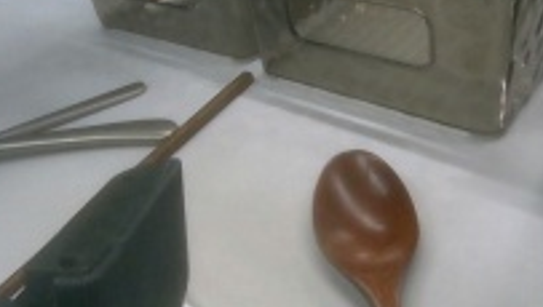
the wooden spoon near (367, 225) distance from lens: 0.220 metres
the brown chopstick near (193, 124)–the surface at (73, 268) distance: 0.254 metres
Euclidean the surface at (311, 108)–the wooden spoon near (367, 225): 0.112 metres
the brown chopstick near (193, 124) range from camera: 0.320 metres
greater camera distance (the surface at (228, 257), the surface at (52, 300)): The surface at (228, 257)
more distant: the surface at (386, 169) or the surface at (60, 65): The surface at (60, 65)
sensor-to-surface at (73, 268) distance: 0.069 metres
